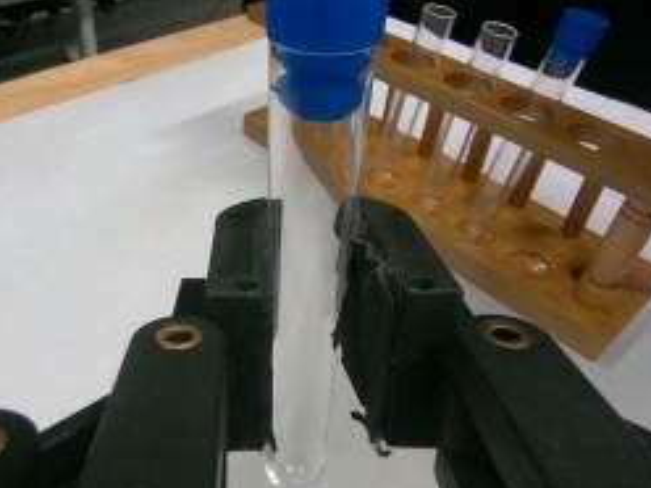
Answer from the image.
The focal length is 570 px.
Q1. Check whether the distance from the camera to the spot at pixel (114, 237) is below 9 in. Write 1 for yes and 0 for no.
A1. 0

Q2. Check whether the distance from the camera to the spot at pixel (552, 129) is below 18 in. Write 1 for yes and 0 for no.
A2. 1

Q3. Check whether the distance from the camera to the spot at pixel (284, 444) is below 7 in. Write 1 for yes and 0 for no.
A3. 1

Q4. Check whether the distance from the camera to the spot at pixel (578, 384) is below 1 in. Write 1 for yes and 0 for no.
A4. 0

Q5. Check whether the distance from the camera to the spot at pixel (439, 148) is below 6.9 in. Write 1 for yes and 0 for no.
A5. 0

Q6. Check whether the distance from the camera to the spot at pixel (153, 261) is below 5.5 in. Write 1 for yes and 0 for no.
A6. 0

